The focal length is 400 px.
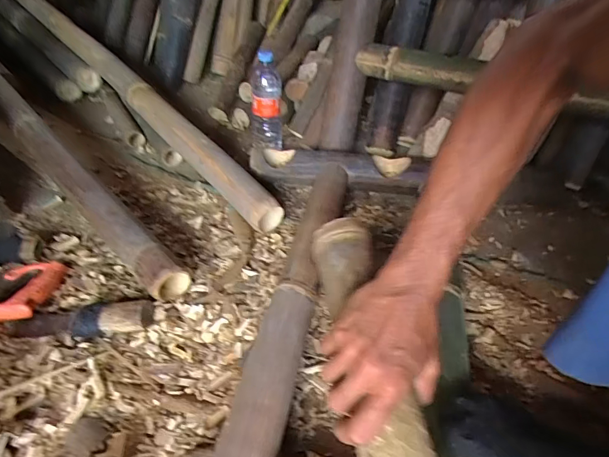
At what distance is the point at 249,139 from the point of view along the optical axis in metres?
1.032

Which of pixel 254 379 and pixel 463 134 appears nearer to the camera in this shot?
pixel 463 134

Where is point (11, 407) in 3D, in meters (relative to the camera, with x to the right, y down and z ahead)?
(-0.378, 0.231, 0.515)

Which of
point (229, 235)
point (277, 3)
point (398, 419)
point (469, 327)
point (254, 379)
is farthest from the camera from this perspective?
point (277, 3)

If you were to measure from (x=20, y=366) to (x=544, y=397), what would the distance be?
69.9 centimetres

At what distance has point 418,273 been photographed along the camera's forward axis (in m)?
0.358

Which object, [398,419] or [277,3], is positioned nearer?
[398,419]

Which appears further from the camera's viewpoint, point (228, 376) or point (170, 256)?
point (170, 256)

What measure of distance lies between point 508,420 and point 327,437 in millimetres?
203

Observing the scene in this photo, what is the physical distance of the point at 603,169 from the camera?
2.684ft

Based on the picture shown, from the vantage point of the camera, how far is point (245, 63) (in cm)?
113.0

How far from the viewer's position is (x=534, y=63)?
325 millimetres

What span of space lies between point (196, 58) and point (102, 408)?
1095 millimetres

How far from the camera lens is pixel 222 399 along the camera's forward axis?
0.513m

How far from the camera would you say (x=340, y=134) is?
0.879m

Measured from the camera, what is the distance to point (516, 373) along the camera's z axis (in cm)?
53.3

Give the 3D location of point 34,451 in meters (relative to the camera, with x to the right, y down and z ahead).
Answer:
(-0.318, 0.262, 0.470)

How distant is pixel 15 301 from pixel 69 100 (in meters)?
0.852

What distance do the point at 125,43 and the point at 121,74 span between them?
52.3 cm

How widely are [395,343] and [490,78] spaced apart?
0.800ft

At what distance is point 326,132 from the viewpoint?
860 mm

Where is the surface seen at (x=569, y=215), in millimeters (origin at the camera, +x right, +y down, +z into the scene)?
(512, -25, 773)

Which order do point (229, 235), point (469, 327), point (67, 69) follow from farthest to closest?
1. point (67, 69)
2. point (229, 235)
3. point (469, 327)
